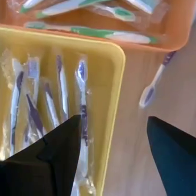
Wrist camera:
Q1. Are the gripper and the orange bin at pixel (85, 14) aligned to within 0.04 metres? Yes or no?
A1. no

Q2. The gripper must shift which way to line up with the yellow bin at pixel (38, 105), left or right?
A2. left

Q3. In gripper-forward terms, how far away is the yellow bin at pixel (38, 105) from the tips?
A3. 14.5 centimetres

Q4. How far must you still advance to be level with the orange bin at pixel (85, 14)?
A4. 17.8 centimetres

